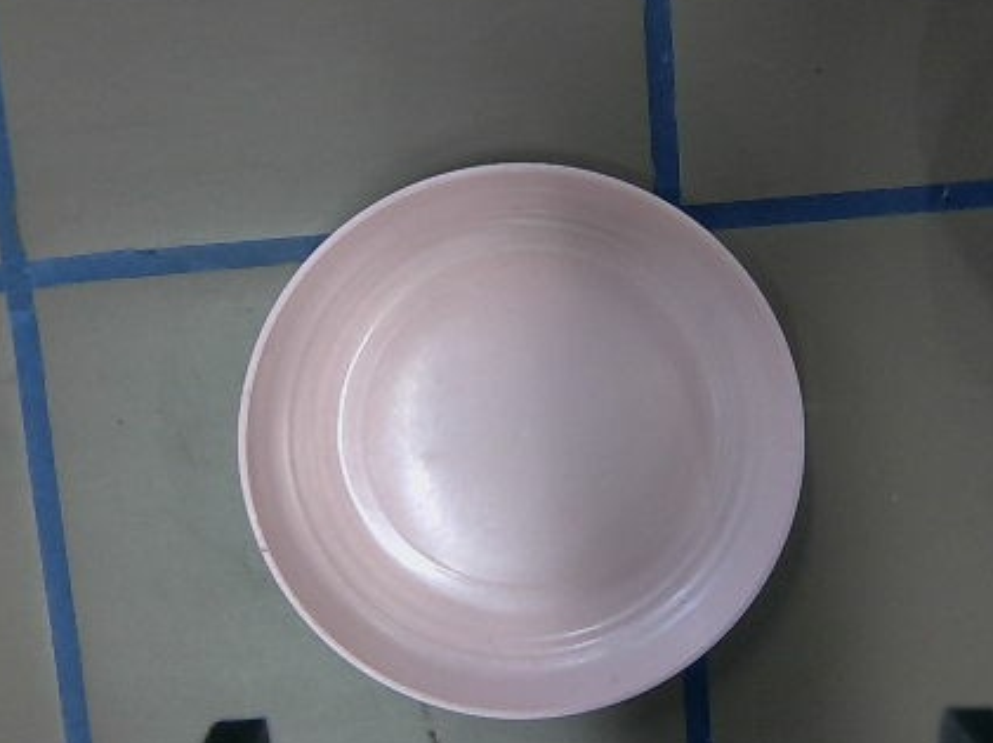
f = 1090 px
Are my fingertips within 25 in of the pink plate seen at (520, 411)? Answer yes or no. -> Yes
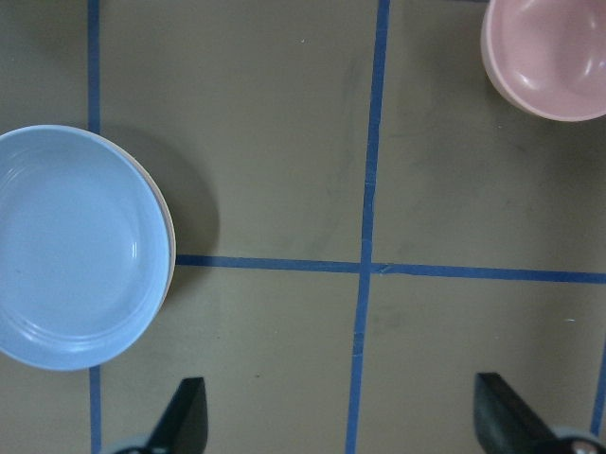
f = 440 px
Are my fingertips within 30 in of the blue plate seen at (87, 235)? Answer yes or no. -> Yes
